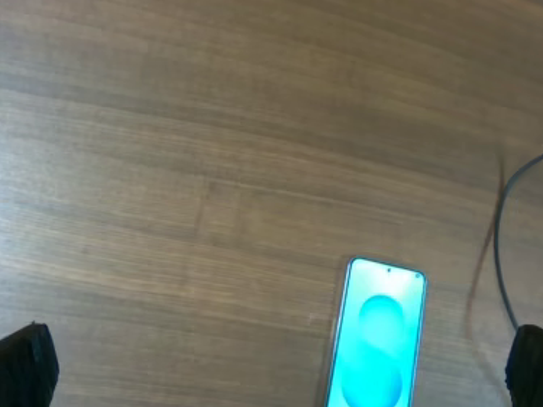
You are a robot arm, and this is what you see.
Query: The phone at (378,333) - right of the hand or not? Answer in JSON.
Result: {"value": true}
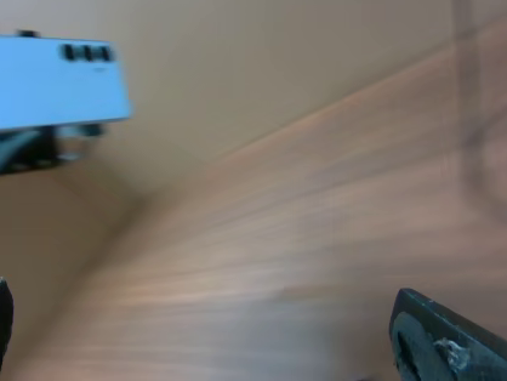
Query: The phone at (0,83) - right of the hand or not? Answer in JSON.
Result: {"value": false}
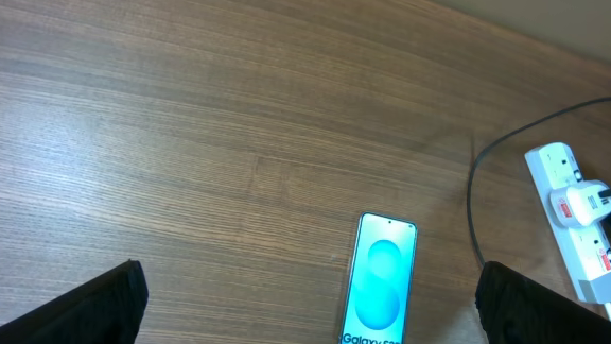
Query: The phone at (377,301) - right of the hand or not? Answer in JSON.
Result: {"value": true}
